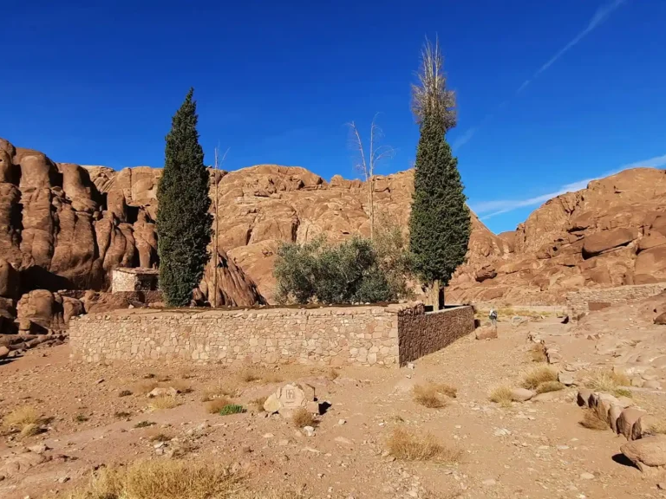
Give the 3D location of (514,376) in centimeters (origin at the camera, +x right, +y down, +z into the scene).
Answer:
(598, 419, 1461)

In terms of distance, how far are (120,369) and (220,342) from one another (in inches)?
184

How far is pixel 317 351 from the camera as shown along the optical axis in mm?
18144

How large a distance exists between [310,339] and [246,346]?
2893 millimetres

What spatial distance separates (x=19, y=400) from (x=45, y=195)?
35110 millimetres

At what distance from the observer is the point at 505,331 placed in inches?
1118

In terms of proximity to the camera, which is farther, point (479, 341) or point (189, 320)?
point (479, 341)

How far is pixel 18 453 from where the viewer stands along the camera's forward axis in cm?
817

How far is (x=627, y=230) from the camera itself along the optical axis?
155 ft

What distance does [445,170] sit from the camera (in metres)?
29.5

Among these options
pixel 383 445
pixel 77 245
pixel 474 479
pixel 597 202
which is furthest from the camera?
pixel 597 202

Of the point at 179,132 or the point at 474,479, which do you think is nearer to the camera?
the point at 474,479

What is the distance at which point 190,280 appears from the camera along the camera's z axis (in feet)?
92.3

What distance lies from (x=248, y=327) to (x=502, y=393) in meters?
11.0

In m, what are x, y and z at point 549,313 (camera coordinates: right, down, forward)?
(20.47, 6.05, 42.11)

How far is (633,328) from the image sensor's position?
1857cm

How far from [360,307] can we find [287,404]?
772cm

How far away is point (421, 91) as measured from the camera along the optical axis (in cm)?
3308

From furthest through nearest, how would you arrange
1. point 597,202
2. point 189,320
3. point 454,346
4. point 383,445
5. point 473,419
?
1. point 597,202
2. point 454,346
3. point 189,320
4. point 473,419
5. point 383,445

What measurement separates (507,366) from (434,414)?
7.16 m

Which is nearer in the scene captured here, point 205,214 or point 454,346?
point 454,346

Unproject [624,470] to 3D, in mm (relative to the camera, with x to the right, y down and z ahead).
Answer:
(4403, 3350, 6758)

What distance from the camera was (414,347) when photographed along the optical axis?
62.6ft
